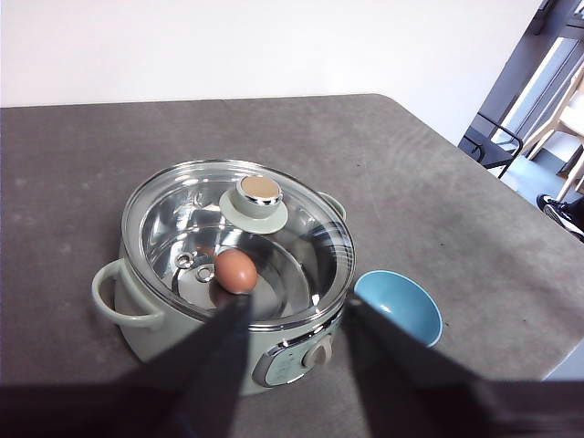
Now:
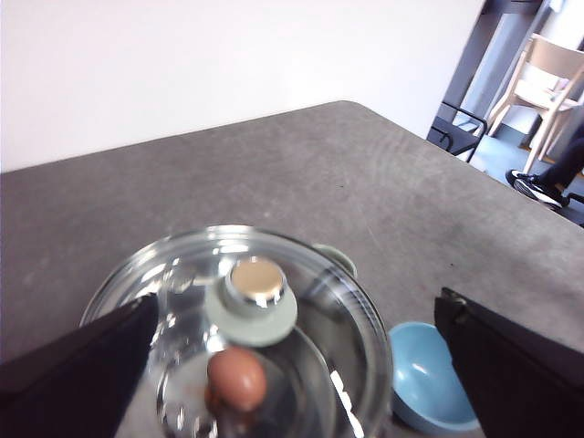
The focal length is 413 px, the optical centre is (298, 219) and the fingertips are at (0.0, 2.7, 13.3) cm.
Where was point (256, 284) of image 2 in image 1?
[259, 191]
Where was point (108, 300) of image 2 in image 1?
[153, 190]
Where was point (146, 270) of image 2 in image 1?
[184, 179]
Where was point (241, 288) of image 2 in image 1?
[247, 191]
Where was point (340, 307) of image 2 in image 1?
[323, 232]
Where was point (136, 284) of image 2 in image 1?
[176, 185]
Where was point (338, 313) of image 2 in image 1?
[321, 239]
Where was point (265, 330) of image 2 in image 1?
[259, 225]
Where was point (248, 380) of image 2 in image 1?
[244, 274]
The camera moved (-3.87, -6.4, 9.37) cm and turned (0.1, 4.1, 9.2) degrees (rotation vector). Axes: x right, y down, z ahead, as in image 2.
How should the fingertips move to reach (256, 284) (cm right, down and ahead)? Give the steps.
Match in image 1: (259, 191)
Lens distortion: small
Without the rotation = (259, 191) rotated by (-0.1, -4.1, -9.2) degrees = (225, 200)
Disparity in y = 200 − 284 = -84 px
Pixels from centre = 200 − 219 = -19 px
Depth = (focal length × move down − pixels from centre × move ahead) / disparity = (413 × (-6.4) − (-19) × 9.37) / (-84) = (-2643.2 − (-178.03)) / (-84) = -2465.17 / (-84) = 29.3 cm
Right of the camera = (x − centre x) × depth / focal length = (256 − 298) × 29.3 / 413 = -3.0 cm
Down from the camera = (y − centre y) × depth / focal length = (284 − 219) × 29.3 / 413 = 4.6 cm
Offset = (right, down, depth) − fingertips = (-3.0, 4.6, 29.3) − (0.0, 2.7, 13.3) = (-3.0, 1.9, 16.0) cm
Between the fingers? no
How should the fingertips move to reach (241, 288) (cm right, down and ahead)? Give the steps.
Match in image 1: (247, 191)
Lens distortion: small
Without the rotation = (247, 191) rotated by (-0.1, -4.1, -9.2) degrees = (213, 202)
Disparity in y = 202 − 288 = -86 px
Pixels from centre = 202 − 219 = -17 px
Depth = (focal length × move down − pixels from centre × move ahead) / disparity = (413 × (-6.4) − (-17) × 9.37) / (-86) = (-2643.2 − (-159.29)) / (-86) = -2483.91 / (-86) = 28.9 cm
Right of the camera = (x − centre x) × depth / focal length = (241 − 298) × 28.9 / 413 = -4.0 cm
Down from the camera = (y − centre y) × depth / focal length = (288 − 219) × 28.9 / 413 = 4.8 cm
Offset = (right, down, depth) − fingertips = (-4.0, 4.8, 28.9) − (0.0, 2.7, 13.3) = (-4.0, 2.1, 15.6) cm
Between the fingers? no
